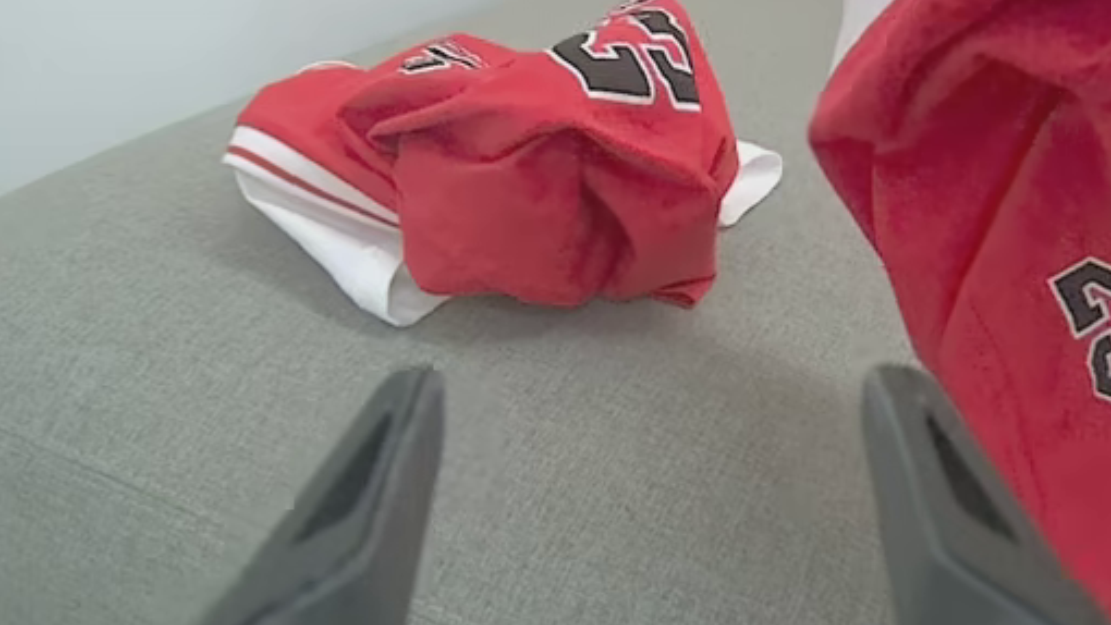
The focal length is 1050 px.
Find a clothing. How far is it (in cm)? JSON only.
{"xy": [482, 168], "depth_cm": 36.6}
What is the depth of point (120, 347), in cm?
40.5
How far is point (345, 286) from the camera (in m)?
0.407
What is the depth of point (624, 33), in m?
0.404
